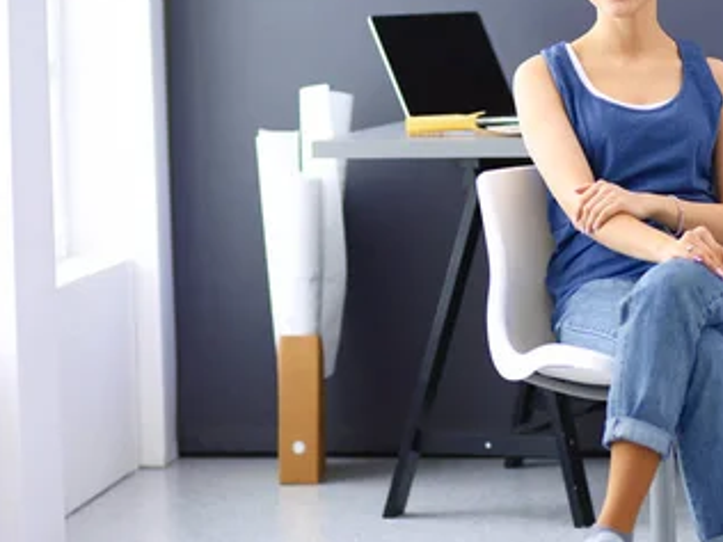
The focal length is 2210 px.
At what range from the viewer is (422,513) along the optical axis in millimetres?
4818

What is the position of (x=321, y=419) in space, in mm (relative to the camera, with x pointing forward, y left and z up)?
(5144, 93, -346)

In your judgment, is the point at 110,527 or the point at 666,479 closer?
the point at 666,479

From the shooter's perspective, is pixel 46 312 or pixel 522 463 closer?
pixel 46 312

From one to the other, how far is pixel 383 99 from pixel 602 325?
73.3 inches

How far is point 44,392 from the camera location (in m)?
4.25

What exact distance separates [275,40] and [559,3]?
0.71 metres

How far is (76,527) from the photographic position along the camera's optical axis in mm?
4740

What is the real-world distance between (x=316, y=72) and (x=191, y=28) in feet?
1.09

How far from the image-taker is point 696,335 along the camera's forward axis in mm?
3459

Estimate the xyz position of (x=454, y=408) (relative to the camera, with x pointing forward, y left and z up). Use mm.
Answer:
(5467, -230, -341)

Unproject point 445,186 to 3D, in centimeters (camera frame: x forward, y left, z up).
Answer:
(543, -21, 21)

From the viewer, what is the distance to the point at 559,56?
12.8ft

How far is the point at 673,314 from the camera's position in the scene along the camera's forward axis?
11.3 ft

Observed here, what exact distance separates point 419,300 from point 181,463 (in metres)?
0.71

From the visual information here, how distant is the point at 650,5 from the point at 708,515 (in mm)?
958

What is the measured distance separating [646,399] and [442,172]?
2085 mm

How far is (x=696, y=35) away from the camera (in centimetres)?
527

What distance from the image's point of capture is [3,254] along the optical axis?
13.3 ft

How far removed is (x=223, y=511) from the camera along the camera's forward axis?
4871 mm

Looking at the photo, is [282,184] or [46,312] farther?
[282,184]
